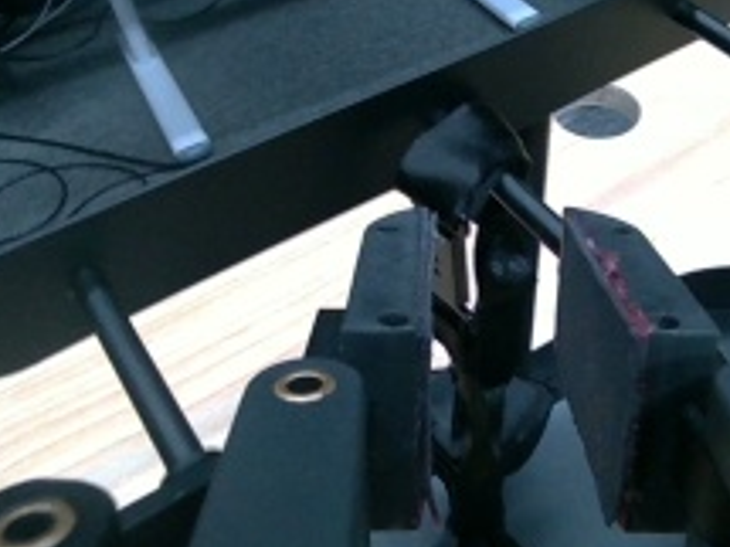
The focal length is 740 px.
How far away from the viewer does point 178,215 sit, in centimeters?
About 11.7 centimeters from the camera.
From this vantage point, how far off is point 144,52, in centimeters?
153.3 centimeters.
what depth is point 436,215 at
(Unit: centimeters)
The depth is 10.7 centimeters.
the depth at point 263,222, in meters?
The depth is 0.128 meters.
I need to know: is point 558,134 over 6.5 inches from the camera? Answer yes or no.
yes
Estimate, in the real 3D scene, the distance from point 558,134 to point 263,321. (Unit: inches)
Straight line: 7.5 inches.
